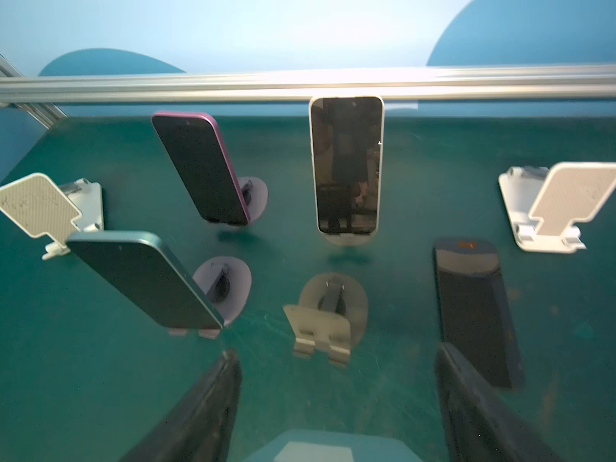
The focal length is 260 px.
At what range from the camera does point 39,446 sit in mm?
305

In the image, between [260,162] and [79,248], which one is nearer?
[79,248]

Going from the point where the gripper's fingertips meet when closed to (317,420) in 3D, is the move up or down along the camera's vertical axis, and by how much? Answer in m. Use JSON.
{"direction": "down", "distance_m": 0.129}

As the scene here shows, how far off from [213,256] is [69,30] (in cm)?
45.6

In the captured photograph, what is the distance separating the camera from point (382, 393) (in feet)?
0.866

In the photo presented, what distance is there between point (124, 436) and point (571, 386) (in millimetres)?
442

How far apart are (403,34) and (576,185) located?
0.279 m

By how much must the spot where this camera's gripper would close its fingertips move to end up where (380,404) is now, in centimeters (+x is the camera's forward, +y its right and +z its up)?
(16.3, 6.5, -11.5)

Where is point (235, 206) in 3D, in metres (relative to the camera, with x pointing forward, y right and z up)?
(0.336, -0.090, 0.031)

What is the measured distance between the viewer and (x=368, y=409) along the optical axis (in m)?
0.261

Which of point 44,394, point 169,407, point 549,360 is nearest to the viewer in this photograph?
point 549,360

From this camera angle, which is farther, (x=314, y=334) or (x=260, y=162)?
(x=260, y=162)

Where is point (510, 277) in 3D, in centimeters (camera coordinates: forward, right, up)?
(28.7, 23.8, -5.0)

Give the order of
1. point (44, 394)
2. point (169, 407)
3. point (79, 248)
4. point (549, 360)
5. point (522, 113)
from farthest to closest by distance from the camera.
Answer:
point (522, 113)
point (44, 394)
point (169, 407)
point (549, 360)
point (79, 248)

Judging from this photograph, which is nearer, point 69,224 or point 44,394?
point 44,394

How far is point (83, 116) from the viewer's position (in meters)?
0.585

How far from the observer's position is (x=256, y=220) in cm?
38.6

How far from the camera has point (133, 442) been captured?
28.9 centimetres

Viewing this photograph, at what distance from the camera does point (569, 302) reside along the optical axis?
0.264m

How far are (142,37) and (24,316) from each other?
41.9 centimetres

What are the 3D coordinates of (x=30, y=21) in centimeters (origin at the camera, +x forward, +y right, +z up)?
(46.4, -47.0, 33.5)

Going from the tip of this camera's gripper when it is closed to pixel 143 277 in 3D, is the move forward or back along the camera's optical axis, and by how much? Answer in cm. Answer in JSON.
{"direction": "forward", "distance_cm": 13.0}

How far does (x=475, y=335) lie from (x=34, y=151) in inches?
31.69

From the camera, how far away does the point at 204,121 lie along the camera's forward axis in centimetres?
25.7

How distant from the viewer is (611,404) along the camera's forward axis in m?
0.224

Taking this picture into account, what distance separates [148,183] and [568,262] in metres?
0.612

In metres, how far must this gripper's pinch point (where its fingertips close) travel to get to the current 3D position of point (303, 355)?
0.213
